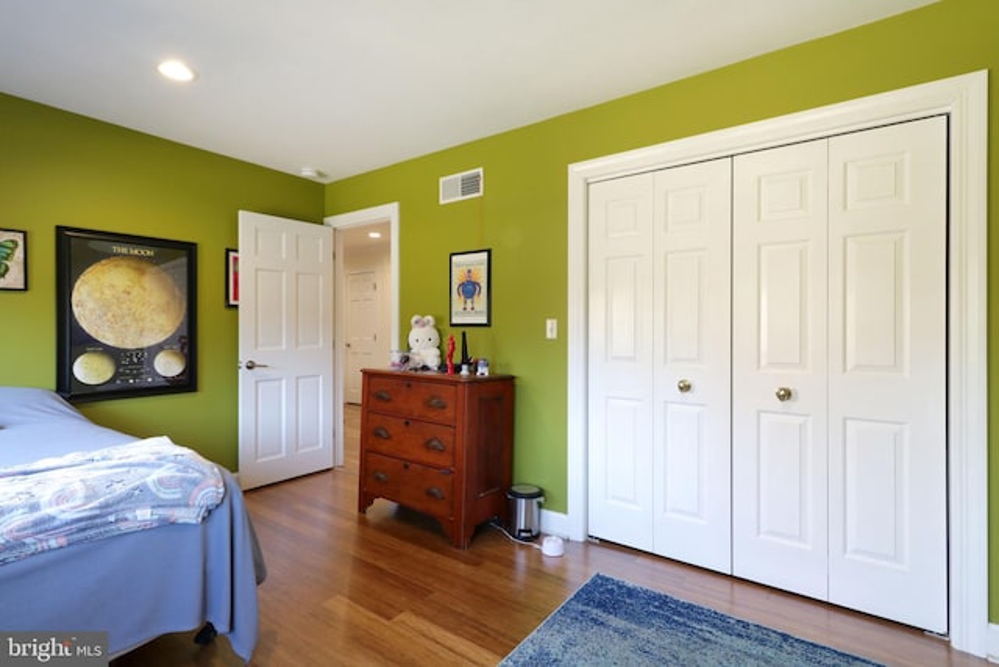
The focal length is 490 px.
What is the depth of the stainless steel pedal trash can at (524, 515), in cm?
278.7
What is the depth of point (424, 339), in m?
3.281
